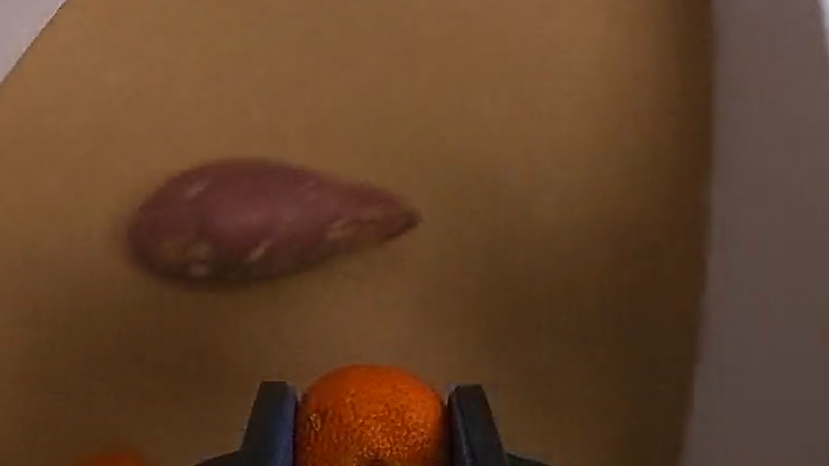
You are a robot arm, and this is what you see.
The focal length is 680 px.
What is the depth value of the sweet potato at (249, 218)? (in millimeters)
201
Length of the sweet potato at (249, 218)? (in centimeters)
9
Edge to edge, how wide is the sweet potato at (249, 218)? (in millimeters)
35
